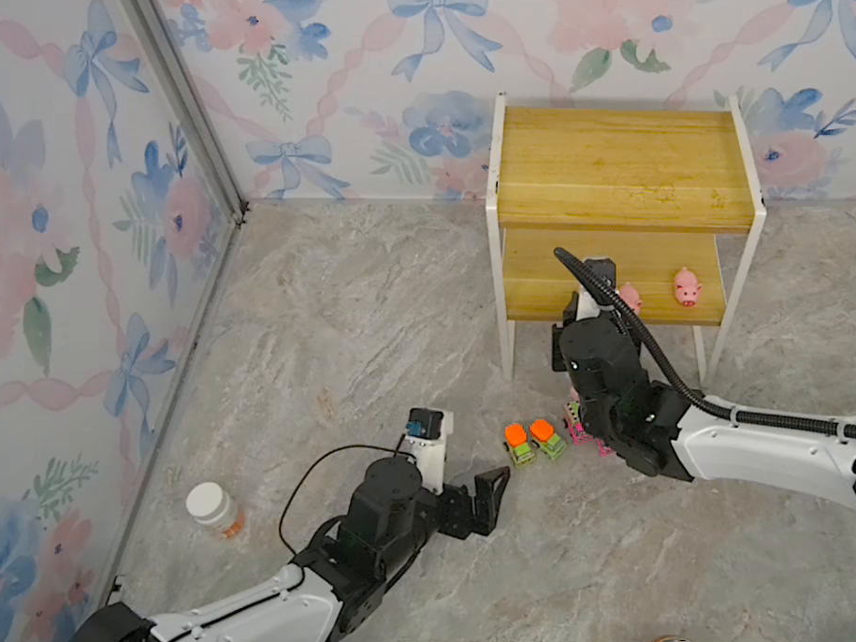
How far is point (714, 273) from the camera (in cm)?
92.6
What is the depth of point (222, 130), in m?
1.141
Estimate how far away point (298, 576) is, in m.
0.621
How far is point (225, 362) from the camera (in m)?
1.028
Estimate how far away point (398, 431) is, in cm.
96.4
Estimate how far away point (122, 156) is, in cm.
93.4
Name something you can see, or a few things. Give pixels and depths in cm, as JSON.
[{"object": "pink toy pig", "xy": [688, 284], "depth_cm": 88.2}, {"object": "white capped pill bottle", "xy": [210, 503], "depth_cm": 81.9}]
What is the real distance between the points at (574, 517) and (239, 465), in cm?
45.0
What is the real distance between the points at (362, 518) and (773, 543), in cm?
51.4
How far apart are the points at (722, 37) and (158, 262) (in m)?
0.894
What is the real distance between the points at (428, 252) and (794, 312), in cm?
59.2
